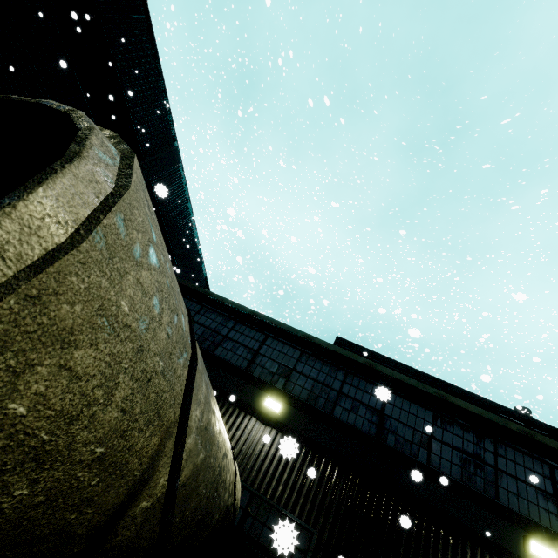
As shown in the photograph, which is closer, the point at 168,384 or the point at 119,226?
the point at 119,226

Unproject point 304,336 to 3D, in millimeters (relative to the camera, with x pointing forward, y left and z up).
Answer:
(8844, -815, -1810)

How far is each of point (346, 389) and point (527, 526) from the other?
4.36m

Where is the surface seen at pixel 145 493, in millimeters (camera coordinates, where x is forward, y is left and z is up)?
(1469, 705, -1127)

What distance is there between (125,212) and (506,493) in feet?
30.5

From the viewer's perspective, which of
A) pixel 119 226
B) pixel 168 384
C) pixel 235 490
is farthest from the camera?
pixel 235 490

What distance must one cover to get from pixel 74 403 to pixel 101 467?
0.42m

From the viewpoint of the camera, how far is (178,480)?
4.53ft

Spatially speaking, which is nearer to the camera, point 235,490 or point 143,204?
point 143,204

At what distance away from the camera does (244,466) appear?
6.43 metres

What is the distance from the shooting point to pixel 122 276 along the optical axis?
3.16 ft

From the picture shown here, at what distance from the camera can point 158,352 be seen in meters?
1.27

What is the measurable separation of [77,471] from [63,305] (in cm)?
67

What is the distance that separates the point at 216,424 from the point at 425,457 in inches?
258

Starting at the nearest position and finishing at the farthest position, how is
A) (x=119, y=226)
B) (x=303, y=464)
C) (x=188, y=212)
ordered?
(x=119, y=226)
(x=303, y=464)
(x=188, y=212)

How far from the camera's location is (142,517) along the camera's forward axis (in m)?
1.57

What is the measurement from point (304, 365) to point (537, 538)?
5.87 meters

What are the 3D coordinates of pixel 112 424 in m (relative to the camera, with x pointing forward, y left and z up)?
(1.06, 0.63, -0.55)

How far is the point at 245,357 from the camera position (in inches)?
338

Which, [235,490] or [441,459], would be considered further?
[441,459]

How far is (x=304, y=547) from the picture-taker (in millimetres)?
5590

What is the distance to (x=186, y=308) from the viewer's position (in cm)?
203

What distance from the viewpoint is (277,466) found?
643 cm
